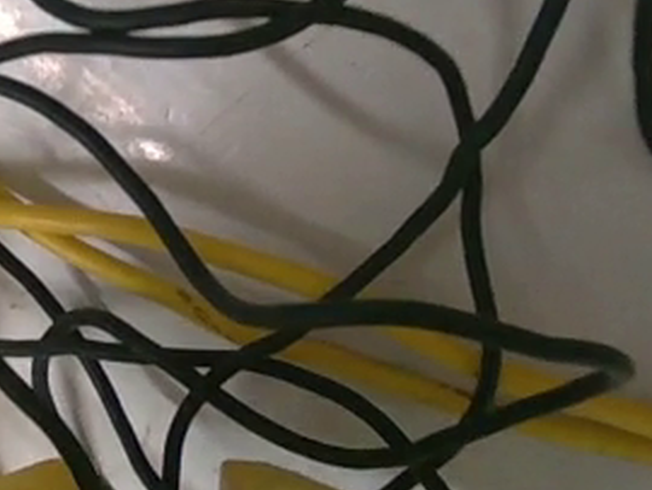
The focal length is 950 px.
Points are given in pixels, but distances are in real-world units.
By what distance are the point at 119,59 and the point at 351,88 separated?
2.3cm

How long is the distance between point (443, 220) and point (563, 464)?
0.028 m

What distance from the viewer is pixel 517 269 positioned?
94 millimetres

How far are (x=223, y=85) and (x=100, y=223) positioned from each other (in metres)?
0.019

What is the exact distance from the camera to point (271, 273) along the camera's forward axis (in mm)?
95

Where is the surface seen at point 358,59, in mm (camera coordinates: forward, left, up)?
(89, -3, 17)

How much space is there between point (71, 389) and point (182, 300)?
0.021 metres

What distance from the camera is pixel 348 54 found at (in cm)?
8.9

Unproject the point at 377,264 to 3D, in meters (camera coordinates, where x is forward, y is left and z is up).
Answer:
(0.093, -0.005, -0.002)

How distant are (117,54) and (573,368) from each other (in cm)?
5.3

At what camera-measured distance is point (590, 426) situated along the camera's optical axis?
0.320 feet

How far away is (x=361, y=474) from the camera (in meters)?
0.106

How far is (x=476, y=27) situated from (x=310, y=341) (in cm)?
3.5

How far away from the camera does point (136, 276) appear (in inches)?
3.86

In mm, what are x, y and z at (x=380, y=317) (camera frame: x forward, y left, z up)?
(93, -5, -7)

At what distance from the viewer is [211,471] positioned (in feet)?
0.360

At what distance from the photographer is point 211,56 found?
9.0 cm

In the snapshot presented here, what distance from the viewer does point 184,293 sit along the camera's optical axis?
0.099 meters
